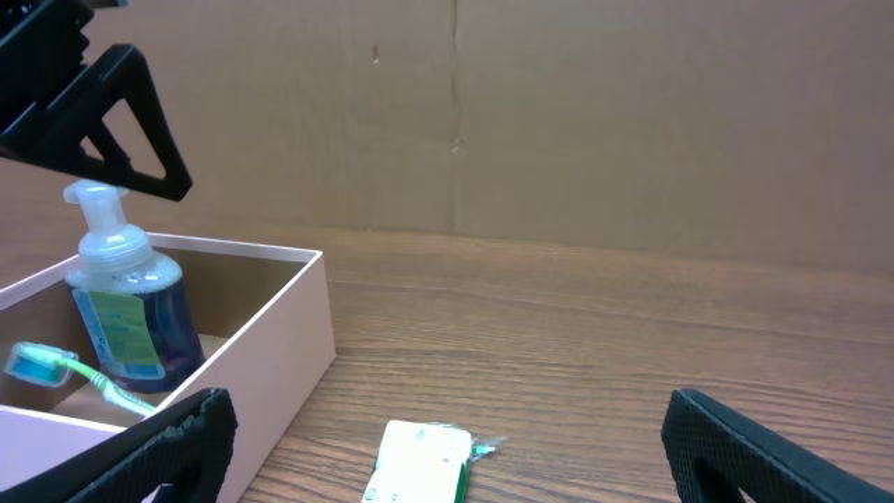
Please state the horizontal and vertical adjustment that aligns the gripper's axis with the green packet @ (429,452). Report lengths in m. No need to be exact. 0.01 meters to the left, 0.16 meters down
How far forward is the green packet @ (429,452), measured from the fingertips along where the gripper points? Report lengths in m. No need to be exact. Roughly 0.13 meters
